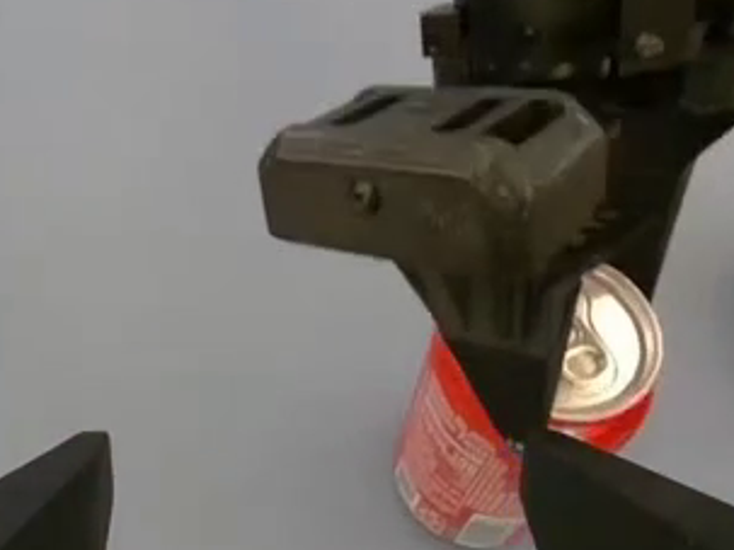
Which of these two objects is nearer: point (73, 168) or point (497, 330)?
point (497, 330)

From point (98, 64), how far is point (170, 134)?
66mm

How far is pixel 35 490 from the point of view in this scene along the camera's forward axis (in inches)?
3.08

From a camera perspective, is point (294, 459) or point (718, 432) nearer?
point (294, 459)

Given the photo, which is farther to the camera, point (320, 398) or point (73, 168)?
point (73, 168)

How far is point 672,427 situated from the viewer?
1.150 ft

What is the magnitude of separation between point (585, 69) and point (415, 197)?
77mm

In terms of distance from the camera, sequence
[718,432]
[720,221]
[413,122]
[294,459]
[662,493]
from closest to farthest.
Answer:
[662,493] → [413,122] → [294,459] → [718,432] → [720,221]

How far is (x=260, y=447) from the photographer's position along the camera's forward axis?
31.9cm

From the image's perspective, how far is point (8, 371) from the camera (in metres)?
0.322

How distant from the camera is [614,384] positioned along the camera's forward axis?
0.215m

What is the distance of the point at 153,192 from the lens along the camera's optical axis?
38.0cm

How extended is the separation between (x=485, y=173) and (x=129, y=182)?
291 millimetres

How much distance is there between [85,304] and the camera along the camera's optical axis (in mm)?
344

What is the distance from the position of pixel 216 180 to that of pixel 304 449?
5.69 inches

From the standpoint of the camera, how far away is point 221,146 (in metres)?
0.399

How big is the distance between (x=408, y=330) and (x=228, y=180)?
0.117m

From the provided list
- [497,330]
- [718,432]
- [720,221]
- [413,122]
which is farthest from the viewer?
[720,221]

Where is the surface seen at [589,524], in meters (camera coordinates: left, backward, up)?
(-0.025, -0.092, -0.028)

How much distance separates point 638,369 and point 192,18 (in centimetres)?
33.1

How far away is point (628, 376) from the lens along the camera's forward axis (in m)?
0.216

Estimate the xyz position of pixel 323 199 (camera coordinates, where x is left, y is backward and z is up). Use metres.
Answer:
(0.009, -0.146, 0.014)

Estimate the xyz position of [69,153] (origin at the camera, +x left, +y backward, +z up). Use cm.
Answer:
(15.2, -38.7, 6.2)
